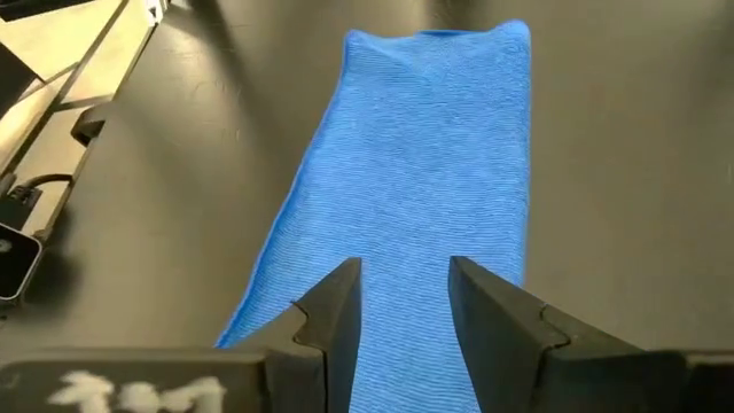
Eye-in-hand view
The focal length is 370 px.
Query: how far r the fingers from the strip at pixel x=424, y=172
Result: 12.2 cm
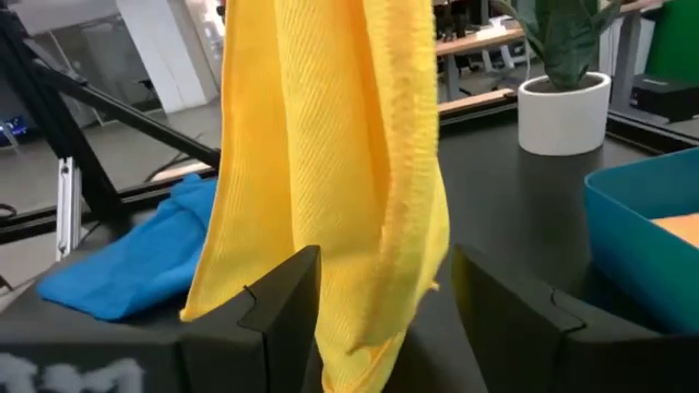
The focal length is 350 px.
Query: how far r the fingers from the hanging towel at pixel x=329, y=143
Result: 4.2 cm
